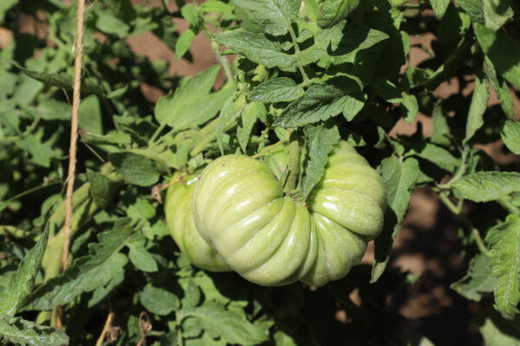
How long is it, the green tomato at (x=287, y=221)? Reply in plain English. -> The estimate for the length of the green tomato at (x=287, y=221) is 10.5 centimetres.
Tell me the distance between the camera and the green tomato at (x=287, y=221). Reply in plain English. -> The scene depth at the green tomato at (x=287, y=221) is 39.9 centimetres.
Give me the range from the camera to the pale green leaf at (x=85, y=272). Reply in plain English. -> By my estimate, the pale green leaf at (x=85, y=272) is 47.6 centimetres from the camera.
